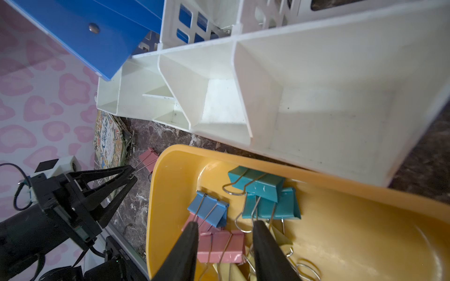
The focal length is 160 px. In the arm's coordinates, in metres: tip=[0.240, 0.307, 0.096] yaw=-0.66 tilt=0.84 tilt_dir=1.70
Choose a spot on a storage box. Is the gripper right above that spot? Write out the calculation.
Storage box: at (160, 206)
Where the gripper would land: (266, 205)
Offset right in the image: about -0.117 m
Offset up in the image: about -0.015 m
Image right, in the arm's axes = (cos(yaw), sin(yaw)) = (cos(-0.66), sin(-0.66)) = (0.790, -0.613)
Image up, in the arm's axes = (-sin(yaw), cos(yaw)) = (0.613, 0.790)
Move = offset right * image right + offset up * image up = -0.117 * (0.790, -0.613) + (-0.015) * (0.613, 0.790) = (-0.102, 0.060) m
Goal = tip + move = (0.240, 0.307) + (-0.102, 0.060) = (0.138, 0.367) m
Length of the move = sqrt((-0.102)^2 + 0.060^2) = 0.118 m
Lined up (within 0.02 m)? 0.118 >= 0.02, so no
